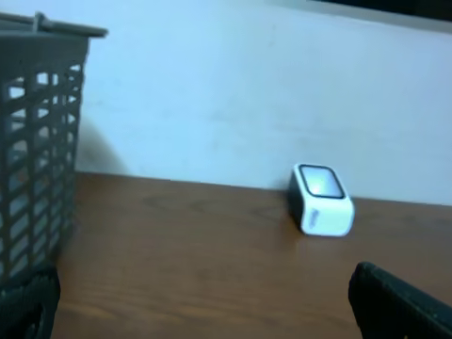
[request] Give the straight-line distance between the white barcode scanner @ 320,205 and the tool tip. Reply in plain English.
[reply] Distance from the fingertips to the white barcode scanner @ 320,205: 448 mm.
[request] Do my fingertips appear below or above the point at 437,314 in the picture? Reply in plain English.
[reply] In the picture, the fingertips are above the point at 437,314.
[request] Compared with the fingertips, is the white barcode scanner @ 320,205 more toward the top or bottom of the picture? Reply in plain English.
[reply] The white barcode scanner @ 320,205 is closer to the top edge than the fingertips.
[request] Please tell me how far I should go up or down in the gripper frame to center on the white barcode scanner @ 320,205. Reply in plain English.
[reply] Go 199 mm down.
